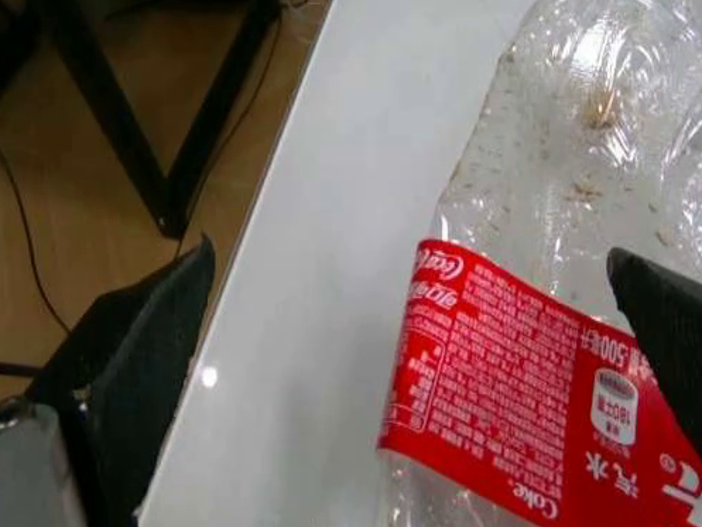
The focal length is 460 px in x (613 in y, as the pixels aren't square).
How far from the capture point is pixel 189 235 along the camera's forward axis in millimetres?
1199

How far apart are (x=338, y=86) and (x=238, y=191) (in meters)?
1.08

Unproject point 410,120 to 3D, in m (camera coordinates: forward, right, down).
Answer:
(0.197, 0.026, -0.047)

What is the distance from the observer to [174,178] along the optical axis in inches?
47.24

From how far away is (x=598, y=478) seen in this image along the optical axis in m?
0.10

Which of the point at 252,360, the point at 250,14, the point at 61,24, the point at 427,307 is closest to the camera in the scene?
the point at 427,307

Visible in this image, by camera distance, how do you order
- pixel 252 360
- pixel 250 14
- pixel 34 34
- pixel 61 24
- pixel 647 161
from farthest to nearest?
pixel 34 34 > pixel 250 14 > pixel 61 24 > pixel 252 360 > pixel 647 161

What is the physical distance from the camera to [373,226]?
0.18 meters

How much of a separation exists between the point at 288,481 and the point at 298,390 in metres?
0.02

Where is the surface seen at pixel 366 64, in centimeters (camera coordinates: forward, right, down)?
(21.8, 0.8, -7.2)

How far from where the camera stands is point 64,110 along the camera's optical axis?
4.952 feet

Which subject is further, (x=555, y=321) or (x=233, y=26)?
(x=233, y=26)

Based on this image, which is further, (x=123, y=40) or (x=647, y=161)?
(x=123, y=40)

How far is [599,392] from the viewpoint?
0.10 metres

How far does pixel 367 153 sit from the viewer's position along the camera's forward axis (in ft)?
0.63

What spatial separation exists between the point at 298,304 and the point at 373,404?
0.131ft

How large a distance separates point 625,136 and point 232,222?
3.723ft

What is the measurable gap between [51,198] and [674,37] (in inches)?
60.89

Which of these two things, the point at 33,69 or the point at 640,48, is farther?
the point at 33,69

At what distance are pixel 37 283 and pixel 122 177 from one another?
11.94 inches

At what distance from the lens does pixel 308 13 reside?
61.17 inches

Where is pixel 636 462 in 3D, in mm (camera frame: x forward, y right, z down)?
(98, 62, 32)

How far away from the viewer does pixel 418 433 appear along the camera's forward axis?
0.10m
